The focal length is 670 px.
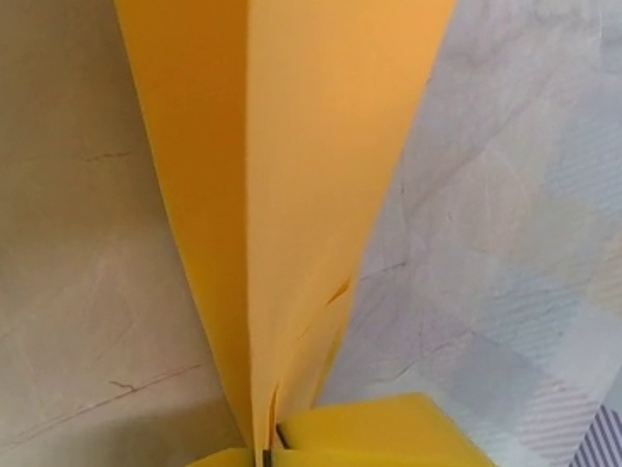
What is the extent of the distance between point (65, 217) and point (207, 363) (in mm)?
59

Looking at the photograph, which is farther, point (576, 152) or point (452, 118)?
point (576, 152)

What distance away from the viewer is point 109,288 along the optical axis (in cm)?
12.0

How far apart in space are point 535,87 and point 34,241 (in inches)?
6.79

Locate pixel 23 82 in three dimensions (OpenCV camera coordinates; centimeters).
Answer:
(-4.0, -2.1, 9.1)

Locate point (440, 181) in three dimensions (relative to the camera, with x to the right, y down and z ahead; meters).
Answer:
(0.038, -0.015, 0.199)

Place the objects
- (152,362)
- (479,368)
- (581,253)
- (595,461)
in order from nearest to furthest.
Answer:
(152,362)
(479,368)
(581,253)
(595,461)

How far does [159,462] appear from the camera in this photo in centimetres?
15.4

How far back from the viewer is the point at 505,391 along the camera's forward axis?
0.358 m

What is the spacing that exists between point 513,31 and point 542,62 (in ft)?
0.094

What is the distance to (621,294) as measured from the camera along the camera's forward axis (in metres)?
0.470

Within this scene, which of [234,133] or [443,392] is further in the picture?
[443,392]

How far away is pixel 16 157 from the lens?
0.095 m

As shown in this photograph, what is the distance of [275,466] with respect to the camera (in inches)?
3.21

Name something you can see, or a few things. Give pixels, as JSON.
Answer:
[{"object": "folded orange-yellow paper sheet", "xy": [302, 77]}]

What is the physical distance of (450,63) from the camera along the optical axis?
0.175 m

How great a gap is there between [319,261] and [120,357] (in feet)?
0.149

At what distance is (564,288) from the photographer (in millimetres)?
358
